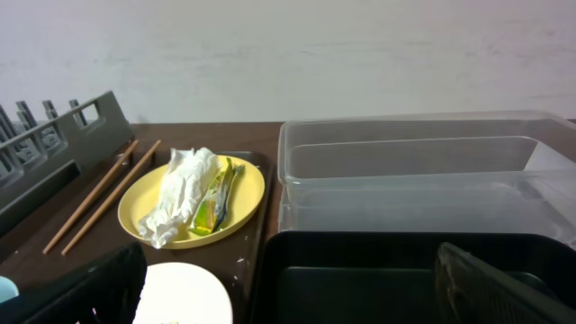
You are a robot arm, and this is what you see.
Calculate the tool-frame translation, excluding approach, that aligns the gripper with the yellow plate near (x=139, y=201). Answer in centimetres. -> 19.8 centimetres to the left / 14.0 centimetres down
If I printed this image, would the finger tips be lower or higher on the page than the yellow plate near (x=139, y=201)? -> lower
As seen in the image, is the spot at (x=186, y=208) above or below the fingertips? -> above
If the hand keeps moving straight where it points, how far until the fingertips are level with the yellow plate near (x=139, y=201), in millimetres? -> roughly 259 millimetres
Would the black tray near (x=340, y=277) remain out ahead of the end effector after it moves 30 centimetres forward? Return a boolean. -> false
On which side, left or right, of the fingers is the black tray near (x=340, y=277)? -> right
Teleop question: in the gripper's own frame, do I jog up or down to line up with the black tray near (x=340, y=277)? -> down
